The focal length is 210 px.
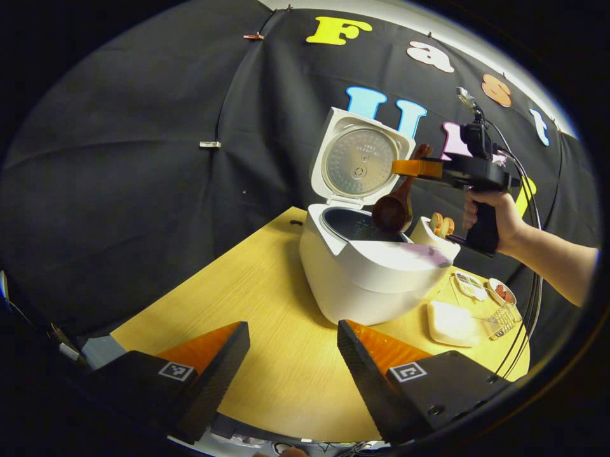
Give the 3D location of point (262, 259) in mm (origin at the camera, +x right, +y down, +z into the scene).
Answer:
(-103, 86, 477)

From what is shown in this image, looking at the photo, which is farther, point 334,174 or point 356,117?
point 334,174

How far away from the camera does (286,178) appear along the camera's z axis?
0.826 meters

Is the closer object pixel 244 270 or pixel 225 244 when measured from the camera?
pixel 244 270

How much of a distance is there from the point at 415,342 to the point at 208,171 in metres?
0.958

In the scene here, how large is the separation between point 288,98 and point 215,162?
0.437m

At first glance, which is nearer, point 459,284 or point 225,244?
point 459,284

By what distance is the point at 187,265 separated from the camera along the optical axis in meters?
0.817

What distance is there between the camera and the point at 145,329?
212 mm

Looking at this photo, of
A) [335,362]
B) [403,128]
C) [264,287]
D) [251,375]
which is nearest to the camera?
[251,375]

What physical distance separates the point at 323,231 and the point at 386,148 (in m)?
0.290

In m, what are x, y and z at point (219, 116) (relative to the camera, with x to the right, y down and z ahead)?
(-0.347, -0.540, 0.677)

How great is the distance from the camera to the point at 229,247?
941 mm

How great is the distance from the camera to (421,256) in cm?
27.9

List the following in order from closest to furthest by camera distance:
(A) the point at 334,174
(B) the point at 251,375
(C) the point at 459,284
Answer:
(B) the point at 251,375, (A) the point at 334,174, (C) the point at 459,284

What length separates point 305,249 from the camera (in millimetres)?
450

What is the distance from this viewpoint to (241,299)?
35.0 centimetres

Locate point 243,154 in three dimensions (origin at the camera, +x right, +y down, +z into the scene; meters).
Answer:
(-0.256, -0.357, 0.778)

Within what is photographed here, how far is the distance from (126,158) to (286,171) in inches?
24.41

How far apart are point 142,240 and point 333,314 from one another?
2.261ft

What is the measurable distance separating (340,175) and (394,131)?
0.625 ft

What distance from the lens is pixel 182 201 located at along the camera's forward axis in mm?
692

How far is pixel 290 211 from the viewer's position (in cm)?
80.1
